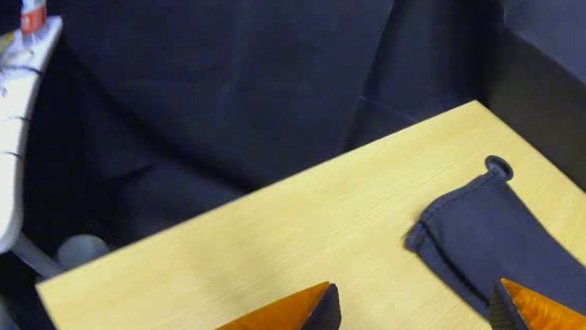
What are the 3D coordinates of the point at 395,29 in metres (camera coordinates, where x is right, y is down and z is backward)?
(0.182, -0.306, -0.571)

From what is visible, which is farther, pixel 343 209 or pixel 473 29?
pixel 473 29

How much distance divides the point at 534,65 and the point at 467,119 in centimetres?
16.3

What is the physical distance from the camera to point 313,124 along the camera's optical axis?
77.2 centimetres

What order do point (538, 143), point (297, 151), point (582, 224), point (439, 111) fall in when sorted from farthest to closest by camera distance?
point (297, 151) > point (439, 111) > point (538, 143) > point (582, 224)

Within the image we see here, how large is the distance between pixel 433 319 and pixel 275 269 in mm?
159

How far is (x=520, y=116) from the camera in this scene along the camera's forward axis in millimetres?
476

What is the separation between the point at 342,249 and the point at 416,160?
18.7 centimetres

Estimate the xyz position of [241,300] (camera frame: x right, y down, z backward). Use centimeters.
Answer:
(-5.5, 12.9, -26.2)

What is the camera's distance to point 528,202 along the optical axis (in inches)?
14.99

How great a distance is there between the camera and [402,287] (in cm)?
28.5

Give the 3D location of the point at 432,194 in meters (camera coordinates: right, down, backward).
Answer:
(0.170, 0.043, -0.374)

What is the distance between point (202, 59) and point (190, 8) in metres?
0.132

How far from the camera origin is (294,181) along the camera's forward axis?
365 millimetres

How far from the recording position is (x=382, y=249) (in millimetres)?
315

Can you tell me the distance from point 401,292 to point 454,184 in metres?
0.194

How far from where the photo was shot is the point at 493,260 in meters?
0.303

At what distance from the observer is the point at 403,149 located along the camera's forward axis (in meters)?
0.427

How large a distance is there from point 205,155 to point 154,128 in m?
0.161

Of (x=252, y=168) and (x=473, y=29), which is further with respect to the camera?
(x=252, y=168)

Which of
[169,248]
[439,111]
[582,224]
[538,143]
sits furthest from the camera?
[439,111]

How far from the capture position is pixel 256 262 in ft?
0.954
